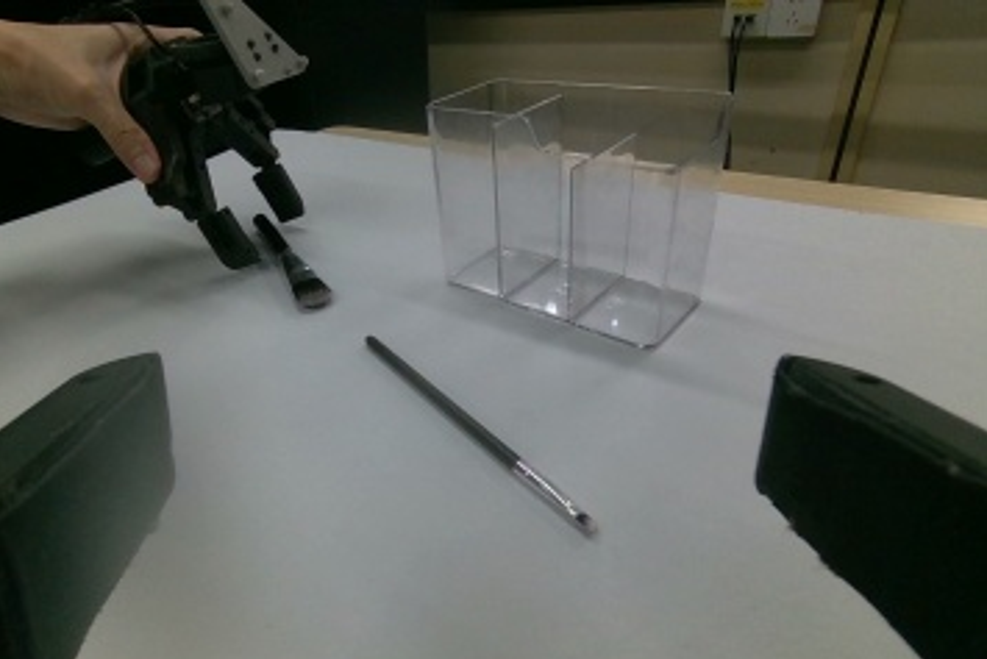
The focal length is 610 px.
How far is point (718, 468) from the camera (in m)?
0.213
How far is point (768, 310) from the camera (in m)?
0.289
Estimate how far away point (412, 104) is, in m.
1.421
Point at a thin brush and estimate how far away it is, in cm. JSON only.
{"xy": [312, 293], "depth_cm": 34.1}
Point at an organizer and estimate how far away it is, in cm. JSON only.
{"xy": [579, 165], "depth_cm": 24.9}
